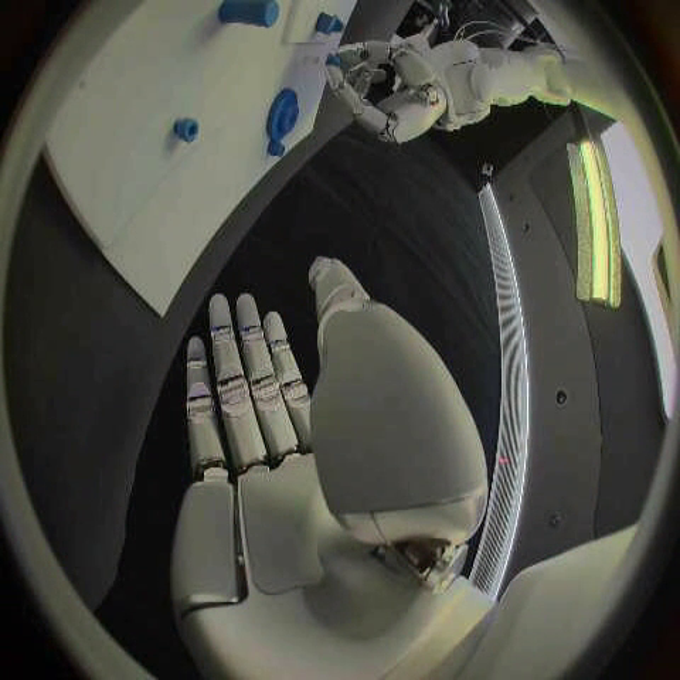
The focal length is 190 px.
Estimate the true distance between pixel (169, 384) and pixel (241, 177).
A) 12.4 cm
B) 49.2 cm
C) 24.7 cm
C
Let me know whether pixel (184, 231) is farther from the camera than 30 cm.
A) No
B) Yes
A
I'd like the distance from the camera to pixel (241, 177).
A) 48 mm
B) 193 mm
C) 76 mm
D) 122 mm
B
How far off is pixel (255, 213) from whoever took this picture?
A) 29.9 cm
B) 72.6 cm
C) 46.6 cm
A
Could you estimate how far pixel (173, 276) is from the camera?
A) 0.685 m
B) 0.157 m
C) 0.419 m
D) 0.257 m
B
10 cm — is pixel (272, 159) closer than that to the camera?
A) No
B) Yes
A
